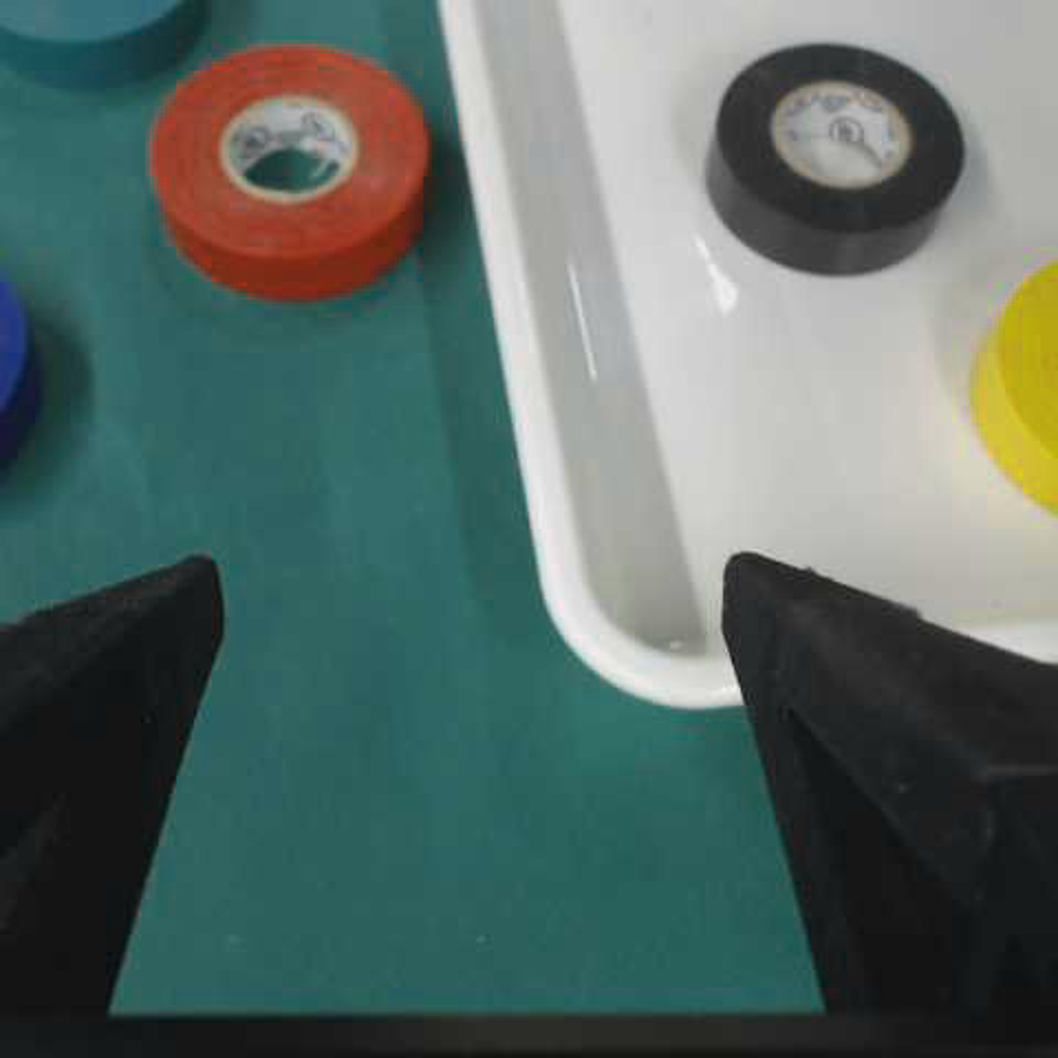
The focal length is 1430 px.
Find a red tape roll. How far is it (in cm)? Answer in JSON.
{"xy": [265, 236], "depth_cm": 35.9}
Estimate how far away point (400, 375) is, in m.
0.364
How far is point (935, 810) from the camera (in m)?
0.099
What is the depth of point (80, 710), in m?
0.116
